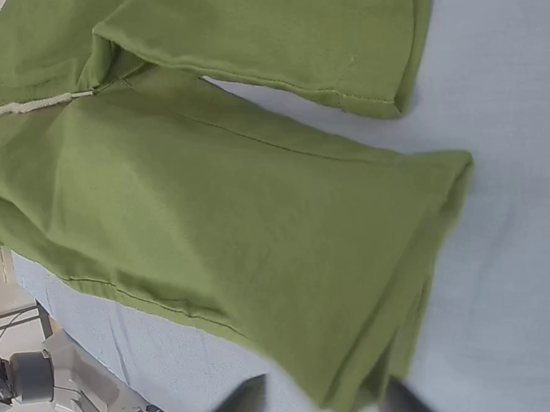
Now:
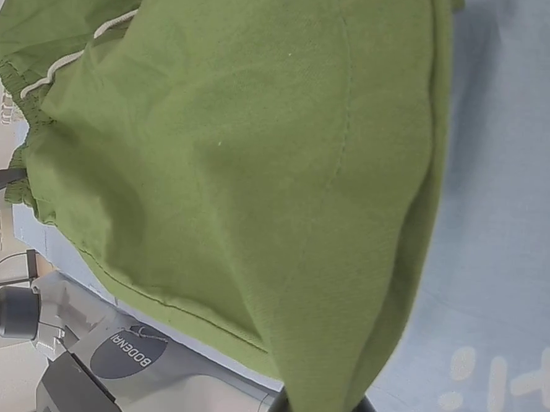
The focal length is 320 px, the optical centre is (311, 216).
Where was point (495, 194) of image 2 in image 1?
[502, 377]
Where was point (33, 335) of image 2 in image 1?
[50, 397]
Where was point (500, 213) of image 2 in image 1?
[505, 393]
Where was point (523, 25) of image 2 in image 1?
out of view
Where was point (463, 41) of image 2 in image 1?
[479, 205]
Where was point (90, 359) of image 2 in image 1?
out of view
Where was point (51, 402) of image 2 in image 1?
out of view
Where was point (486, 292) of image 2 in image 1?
out of view
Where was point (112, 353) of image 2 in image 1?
out of view
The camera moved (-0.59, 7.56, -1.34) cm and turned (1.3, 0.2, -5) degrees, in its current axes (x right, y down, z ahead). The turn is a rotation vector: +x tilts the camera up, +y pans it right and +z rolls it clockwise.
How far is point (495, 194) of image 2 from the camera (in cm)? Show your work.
In image 1: (502, 377)
Lens distortion: too large to triangulate
Depth ~ 11.2 cm
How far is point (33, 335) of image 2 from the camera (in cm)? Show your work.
In image 1: (50, 397)
Lens distortion: too large to triangulate
Depth ~ 39.2 cm
